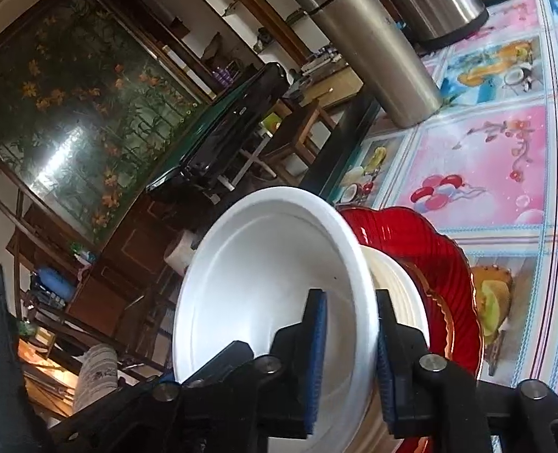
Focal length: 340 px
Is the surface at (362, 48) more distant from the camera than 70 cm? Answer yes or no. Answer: no
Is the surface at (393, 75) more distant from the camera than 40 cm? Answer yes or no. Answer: no
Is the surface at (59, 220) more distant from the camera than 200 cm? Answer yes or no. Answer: yes
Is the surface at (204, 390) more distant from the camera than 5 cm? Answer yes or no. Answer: yes
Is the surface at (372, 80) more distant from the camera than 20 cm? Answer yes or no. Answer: yes
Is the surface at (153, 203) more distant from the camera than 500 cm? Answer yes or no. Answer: no
